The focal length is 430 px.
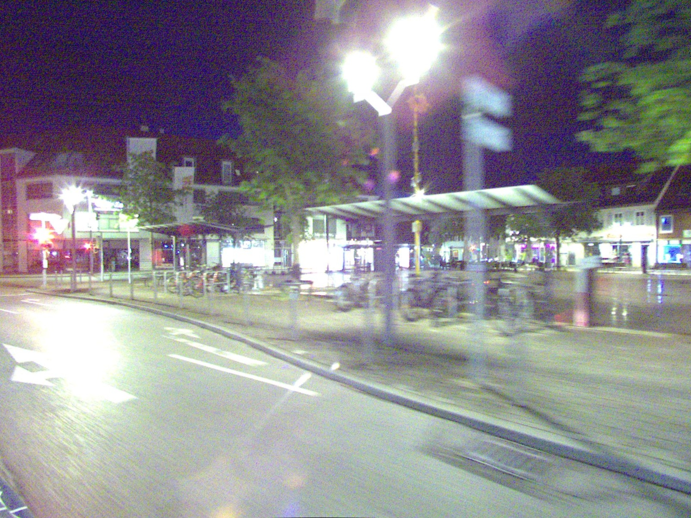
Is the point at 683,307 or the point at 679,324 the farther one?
the point at 683,307

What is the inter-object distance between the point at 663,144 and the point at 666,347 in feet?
11.1

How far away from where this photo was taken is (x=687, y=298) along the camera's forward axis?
1401 centimetres

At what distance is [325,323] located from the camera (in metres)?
8.71

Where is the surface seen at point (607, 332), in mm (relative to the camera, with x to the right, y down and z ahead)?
(4523, 1236, 7707)

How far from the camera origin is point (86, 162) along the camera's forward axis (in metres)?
46.0

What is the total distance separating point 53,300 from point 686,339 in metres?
19.5

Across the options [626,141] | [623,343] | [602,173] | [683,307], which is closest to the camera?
[623,343]

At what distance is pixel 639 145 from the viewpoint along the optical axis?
7911mm

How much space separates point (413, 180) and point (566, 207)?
60.6 feet

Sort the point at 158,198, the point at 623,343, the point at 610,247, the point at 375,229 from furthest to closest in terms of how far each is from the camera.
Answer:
the point at 375,229 → the point at 610,247 → the point at 158,198 → the point at 623,343

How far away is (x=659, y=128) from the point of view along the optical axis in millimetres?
7315

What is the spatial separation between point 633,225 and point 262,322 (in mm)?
47268

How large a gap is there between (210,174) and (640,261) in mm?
48263

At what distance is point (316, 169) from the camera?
1381 centimetres

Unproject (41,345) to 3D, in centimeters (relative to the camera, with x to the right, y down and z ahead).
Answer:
(-533, 148, 730)

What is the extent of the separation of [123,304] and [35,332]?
5120 mm

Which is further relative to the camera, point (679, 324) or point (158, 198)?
point (158, 198)

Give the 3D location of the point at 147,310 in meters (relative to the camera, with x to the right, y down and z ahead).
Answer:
(-5.81, 1.45, 12.32)

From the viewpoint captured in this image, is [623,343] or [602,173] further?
[602,173]

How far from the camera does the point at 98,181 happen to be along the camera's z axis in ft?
150

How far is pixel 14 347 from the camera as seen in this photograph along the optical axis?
7232 mm

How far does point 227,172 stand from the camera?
54345mm
